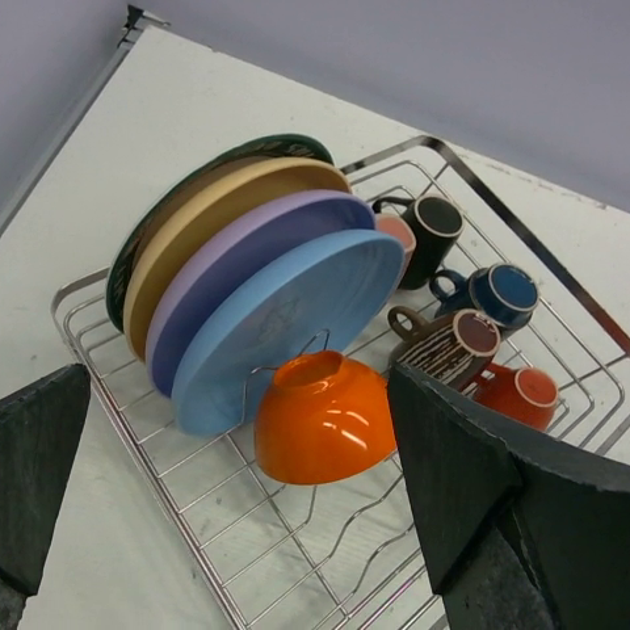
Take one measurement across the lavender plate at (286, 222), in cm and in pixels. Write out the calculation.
True size ≈ 15.4 cm
Edge pixels: (146, 352), (342, 192)
Size in pixels = √((342 - 146)² + (352 - 192)²) = 253 px
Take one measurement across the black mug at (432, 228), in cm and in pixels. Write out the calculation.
True size ≈ 7.5 cm
Edge pixels: (431, 275), (434, 195)
Size in pixels = √((434 - 431)² + (275 - 195)²) = 80 px
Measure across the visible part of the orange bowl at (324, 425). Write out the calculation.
True size ≈ 9.0 cm
Edge pixels: (310, 354), (331, 480)
Size in pixels = √((331 - 310)² + (480 - 354)²) = 128 px
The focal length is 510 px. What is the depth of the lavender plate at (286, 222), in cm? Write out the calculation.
Distance from the camera = focal length · true size / size in pixels = 510 · 15.4 / 253 = 31.0 cm
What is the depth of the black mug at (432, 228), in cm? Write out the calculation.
Distance from the camera = focal length · true size / size in pixels = 510 · 7.5 / 80 = 47.8 cm
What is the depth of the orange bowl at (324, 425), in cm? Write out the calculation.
Distance from the camera = focal length · true size / size in pixels = 510 · 9.0 / 128 = 35.9 cm
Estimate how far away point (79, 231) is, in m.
0.488
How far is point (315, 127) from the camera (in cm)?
63.0
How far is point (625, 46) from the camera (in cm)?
55.2
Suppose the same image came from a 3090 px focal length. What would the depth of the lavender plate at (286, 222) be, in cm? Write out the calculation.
Distance from the camera = focal length · true size / size in pixels = 3090 · 15.4 / 253 = 188.1 cm
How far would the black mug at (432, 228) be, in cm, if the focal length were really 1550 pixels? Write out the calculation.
Distance from the camera = focal length · true size / size in pixels = 1550 · 7.5 / 80 = 145.3 cm
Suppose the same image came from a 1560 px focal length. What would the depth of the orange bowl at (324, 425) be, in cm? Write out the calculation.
Distance from the camera = focal length · true size / size in pixels = 1560 · 9.0 / 128 = 109.7 cm
